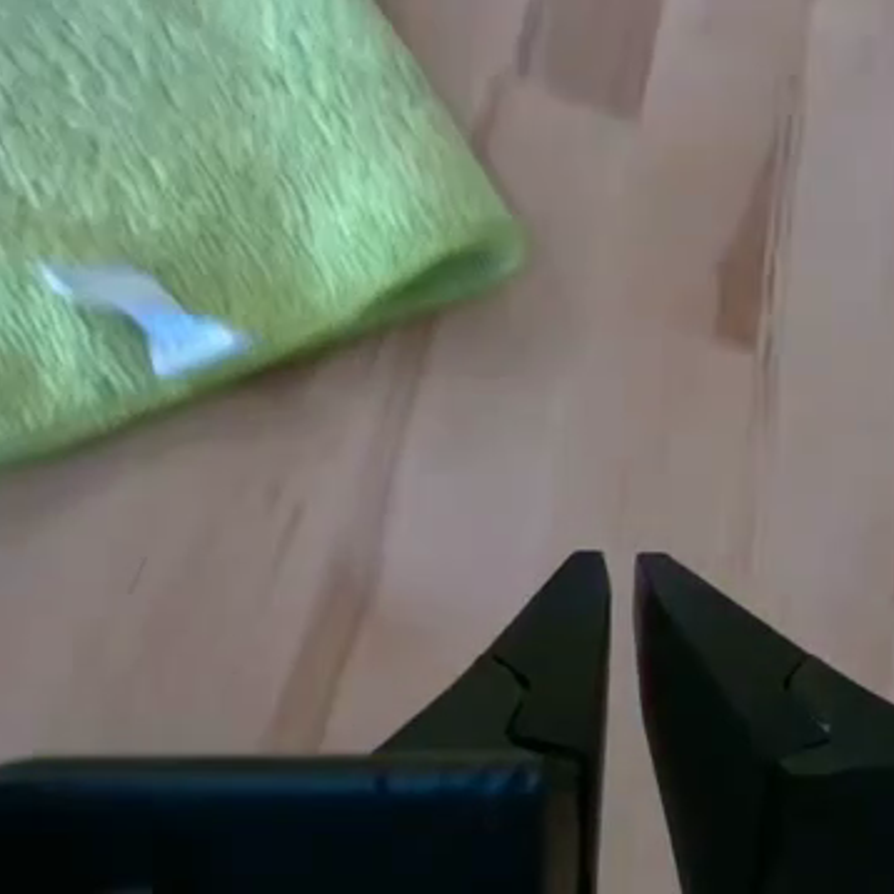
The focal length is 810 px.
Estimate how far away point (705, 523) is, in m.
0.19
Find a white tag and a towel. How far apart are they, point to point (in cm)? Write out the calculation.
White tag: pixel (193, 340), depth ≈ 16.8 cm
Towel: pixel (198, 148), depth ≈ 19.2 cm
Offset in the image plane ≈ 5.0 cm
Depth offset = 19.2 - 16.8 = 2.4 cm
Total distance = sqrt(offset in the image plane^2 + depth offset^2) = sqrt(5.0^2 + 2.4^2) = 5.5 cm
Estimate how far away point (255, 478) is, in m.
0.17
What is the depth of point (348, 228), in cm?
19.2
